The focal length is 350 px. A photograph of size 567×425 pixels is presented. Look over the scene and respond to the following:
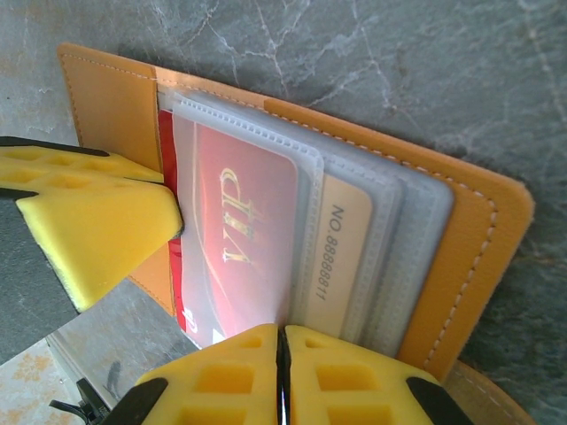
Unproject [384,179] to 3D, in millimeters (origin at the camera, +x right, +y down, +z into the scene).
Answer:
(17, -5, 61)

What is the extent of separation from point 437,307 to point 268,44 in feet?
0.218

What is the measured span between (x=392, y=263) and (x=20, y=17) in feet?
0.734

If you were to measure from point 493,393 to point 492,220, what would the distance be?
0.038 m

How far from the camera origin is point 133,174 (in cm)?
11.2

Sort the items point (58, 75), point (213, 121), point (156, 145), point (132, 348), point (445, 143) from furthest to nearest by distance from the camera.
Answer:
1. point (132, 348)
2. point (58, 75)
3. point (156, 145)
4. point (213, 121)
5. point (445, 143)

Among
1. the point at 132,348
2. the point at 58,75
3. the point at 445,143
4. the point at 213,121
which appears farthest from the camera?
the point at 132,348

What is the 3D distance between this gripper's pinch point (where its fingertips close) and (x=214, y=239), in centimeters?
3.4

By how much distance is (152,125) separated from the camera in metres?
0.106

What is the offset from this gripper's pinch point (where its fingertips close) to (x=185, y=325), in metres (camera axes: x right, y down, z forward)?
(-0.039, 0.009, 0.038)

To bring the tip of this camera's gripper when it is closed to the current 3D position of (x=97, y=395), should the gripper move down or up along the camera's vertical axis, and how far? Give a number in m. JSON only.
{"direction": "down", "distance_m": 0.201}

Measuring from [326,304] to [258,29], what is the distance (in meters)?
0.065

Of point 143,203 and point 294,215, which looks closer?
point 294,215

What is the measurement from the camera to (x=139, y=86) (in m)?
0.105

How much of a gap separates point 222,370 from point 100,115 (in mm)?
105

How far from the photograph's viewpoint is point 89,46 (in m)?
0.138

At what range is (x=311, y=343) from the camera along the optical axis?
0.079m

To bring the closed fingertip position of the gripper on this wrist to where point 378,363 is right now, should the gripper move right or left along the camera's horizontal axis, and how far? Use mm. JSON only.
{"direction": "right", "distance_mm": 18}

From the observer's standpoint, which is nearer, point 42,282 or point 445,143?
point 445,143

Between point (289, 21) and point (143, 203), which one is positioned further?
point (143, 203)

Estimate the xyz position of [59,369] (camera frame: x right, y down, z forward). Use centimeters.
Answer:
(-40.7, 28.7, 61.4)

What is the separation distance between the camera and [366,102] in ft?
0.222

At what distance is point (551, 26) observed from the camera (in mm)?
46

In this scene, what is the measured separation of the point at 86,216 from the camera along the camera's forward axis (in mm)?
90

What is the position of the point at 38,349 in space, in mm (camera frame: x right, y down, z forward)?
(-427, 240, 589)

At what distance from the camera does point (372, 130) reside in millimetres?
67
